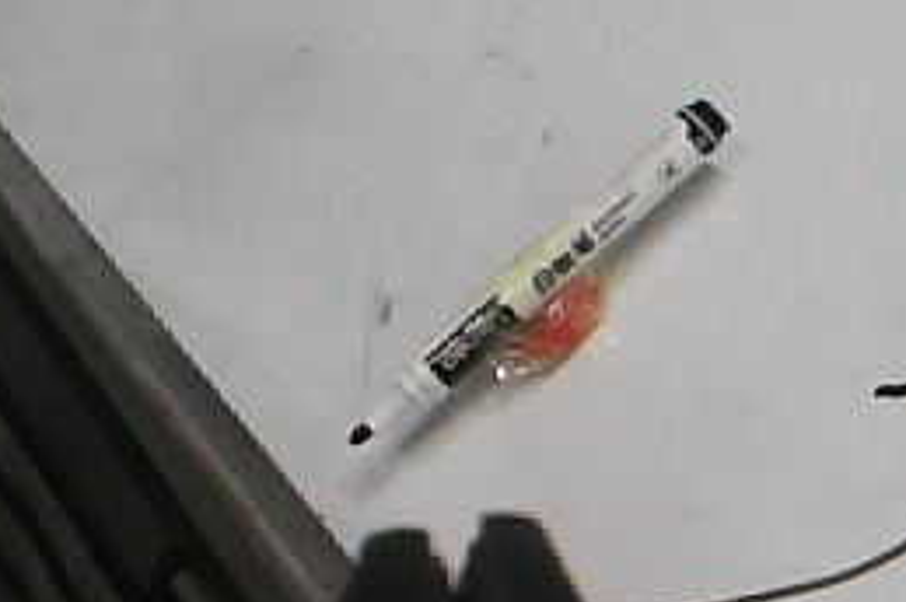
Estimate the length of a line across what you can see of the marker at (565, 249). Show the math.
Real span ≈ 13.8 cm
Opposite edges: (350, 442), (719, 113)
Span in pixels = √((719 − 350)² + (442 − 113)²) = 494 px
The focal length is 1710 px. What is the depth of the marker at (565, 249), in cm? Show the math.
Depth = focal length × real span ÷ span in pixels = 1710 × 13.8 ÷ 494 = 47.8 cm
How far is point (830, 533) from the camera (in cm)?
40.5
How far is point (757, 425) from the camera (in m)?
0.433
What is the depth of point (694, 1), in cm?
53.5
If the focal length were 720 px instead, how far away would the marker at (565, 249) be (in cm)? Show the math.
Depth = focal length × real span ÷ span in pixels = 720 × 13.8 ÷ 494 = 20.1 cm
